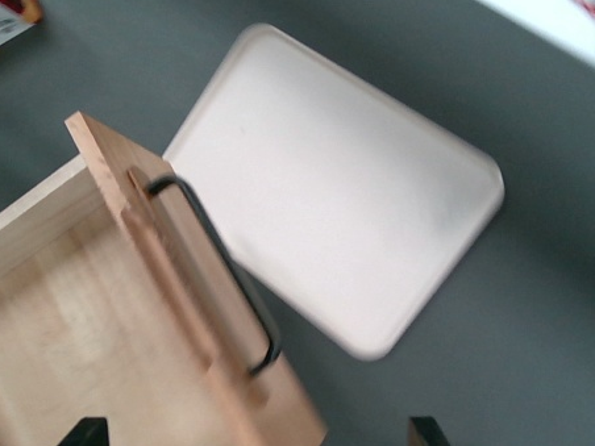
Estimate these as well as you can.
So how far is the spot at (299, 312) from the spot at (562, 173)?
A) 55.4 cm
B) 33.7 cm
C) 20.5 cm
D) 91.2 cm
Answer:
B
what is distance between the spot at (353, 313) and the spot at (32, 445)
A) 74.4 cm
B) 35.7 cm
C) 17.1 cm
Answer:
B
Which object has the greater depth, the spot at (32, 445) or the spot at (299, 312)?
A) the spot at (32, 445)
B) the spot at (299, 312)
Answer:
B
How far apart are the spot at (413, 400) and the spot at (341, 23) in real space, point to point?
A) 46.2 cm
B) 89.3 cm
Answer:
A
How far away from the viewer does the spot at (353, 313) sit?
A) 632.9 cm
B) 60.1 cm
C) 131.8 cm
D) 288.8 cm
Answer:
B
